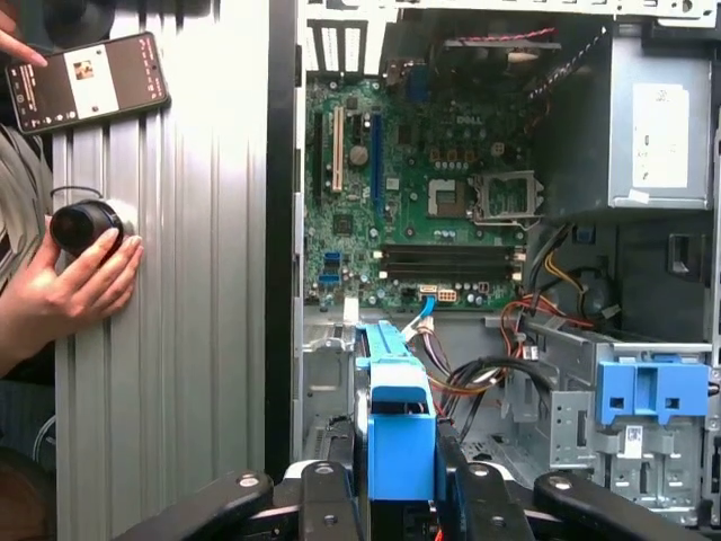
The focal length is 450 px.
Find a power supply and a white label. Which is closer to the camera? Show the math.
Power supply: at (580, 125), depth: about 38.0 cm
White label: at (661, 135), depth: about 33.7 cm
Comparison: 33.7 < 38.0
Closer: white label
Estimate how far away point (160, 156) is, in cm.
48.5
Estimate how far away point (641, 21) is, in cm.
32.9
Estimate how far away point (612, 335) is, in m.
0.44
